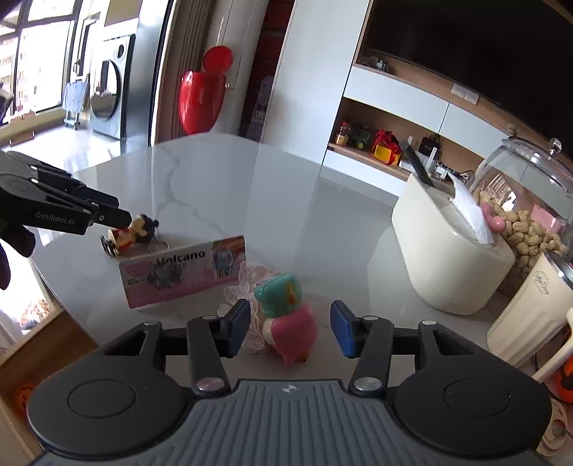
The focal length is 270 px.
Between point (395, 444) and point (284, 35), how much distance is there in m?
1.868

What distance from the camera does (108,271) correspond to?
0.727 ft

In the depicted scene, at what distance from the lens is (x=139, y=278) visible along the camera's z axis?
195mm

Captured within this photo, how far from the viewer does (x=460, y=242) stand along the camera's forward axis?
9.39 inches

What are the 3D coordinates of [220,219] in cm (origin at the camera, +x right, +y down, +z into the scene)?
(-9.1, -3.1, 33.7)

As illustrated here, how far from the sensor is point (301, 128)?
147.3 centimetres

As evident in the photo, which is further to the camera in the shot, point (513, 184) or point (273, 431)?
point (513, 184)

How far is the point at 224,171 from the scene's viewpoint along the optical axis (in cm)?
46.2

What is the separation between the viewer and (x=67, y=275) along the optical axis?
19.9 centimetres

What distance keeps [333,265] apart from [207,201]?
196 millimetres

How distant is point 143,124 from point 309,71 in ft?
3.563

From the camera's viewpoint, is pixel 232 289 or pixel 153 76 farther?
pixel 153 76

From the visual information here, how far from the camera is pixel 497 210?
32.6 cm

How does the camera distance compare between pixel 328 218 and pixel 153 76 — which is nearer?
pixel 328 218

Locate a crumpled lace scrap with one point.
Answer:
(246, 287)

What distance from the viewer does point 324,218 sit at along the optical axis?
40.5cm

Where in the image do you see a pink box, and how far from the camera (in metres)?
(184, 275), 0.220 metres

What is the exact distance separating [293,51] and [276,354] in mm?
1594

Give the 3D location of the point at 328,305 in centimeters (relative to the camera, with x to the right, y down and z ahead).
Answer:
(3.8, 6.2, 26.2)
